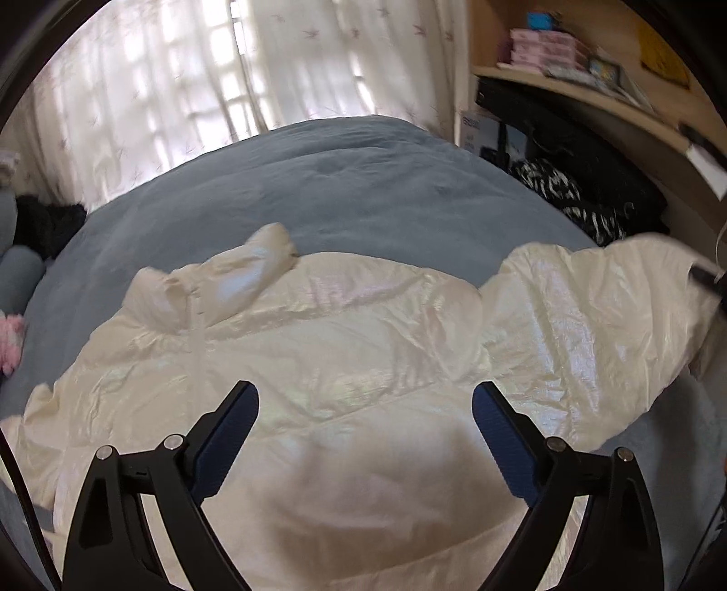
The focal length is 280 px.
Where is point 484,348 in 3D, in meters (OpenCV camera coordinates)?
(0.104, 0.034, 0.221)

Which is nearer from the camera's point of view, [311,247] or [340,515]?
[340,515]

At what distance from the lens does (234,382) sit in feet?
0.753

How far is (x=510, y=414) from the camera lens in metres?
0.080

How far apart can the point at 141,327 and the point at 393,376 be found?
29.2 cm

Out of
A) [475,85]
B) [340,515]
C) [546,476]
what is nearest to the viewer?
[546,476]

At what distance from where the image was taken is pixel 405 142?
0.651m

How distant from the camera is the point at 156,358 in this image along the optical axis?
0.805 feet

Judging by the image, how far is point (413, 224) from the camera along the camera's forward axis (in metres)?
0.404

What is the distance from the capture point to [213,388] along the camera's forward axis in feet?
0.743

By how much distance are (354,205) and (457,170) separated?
26.6 cm

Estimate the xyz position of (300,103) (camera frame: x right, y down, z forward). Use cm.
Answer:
(-24.7, -82.0, 88.3)

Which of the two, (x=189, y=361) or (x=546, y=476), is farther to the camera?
(x=189, y=361)

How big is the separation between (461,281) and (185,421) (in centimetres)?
32.2

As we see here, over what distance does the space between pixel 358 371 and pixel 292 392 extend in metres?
0.059

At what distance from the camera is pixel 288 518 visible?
0.152 metres

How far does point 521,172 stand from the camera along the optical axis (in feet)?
2.366

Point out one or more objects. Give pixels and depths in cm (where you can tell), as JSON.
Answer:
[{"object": "wooden shelf", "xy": [568, 68]}, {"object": "blue bed cover", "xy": [364, 182], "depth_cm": 50.2}, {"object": "large cream puffy jacket", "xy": [341, 328], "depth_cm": 26.4}, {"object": "black bag", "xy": [591, 159]}]
